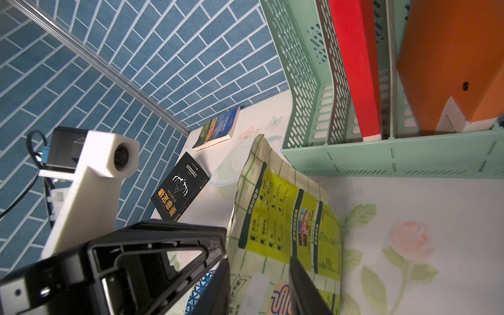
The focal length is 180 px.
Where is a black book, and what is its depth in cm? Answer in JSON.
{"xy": [182, 185], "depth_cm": 61.5}
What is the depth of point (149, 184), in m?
0.794
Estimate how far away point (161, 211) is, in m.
0.616
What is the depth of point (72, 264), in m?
0.116
